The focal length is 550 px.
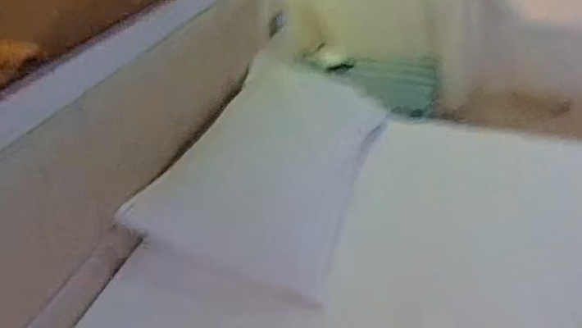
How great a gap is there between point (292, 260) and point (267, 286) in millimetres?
84

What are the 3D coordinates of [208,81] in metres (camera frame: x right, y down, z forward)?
(-0.218, -0.218, 1.456)

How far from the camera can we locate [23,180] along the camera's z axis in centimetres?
88.1

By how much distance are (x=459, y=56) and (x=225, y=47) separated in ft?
3.913

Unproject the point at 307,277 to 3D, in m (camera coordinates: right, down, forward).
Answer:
(0.034, 0.230, 1.114)

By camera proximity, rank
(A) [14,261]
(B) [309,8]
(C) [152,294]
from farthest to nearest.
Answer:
(B) [309,8] → (C) [152,294] → (A) [14,261]

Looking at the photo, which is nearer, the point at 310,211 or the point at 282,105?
the point at 310,211

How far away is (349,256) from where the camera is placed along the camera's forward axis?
1.159 m

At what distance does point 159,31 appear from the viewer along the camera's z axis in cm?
131.4

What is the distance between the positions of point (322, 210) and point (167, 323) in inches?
17.25

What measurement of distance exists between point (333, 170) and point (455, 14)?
1268 mm

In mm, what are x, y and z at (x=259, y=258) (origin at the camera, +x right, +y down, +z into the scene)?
(-65, 194, 1127)

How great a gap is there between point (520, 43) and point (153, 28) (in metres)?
1.612

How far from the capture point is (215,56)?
4.885ft

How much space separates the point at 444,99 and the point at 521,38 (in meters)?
0.392

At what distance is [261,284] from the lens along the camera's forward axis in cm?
108.4

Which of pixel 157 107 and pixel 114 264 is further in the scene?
pixel 157 107

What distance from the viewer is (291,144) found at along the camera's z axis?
139.0cm

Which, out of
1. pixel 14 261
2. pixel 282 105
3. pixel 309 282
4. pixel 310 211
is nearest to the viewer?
pixel 14 261

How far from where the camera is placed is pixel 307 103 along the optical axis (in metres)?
1.490

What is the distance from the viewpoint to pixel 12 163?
0.866 meters

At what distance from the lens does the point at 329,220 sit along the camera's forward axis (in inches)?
48.33
